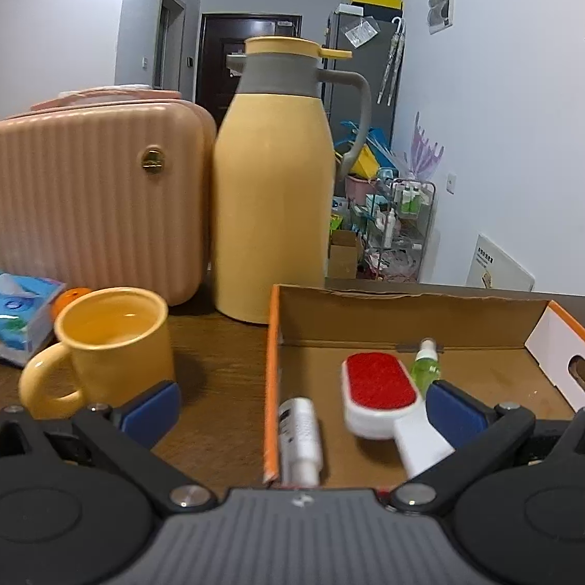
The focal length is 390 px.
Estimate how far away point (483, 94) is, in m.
1.402
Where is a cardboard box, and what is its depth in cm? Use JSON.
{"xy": [522, 350], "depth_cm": 42.3}
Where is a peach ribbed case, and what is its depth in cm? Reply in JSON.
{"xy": [72, 208], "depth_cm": 36.2}
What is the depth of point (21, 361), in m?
0.304
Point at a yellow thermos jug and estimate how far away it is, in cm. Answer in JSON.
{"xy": [273, 185], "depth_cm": 37.9}
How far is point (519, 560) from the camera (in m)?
0.039
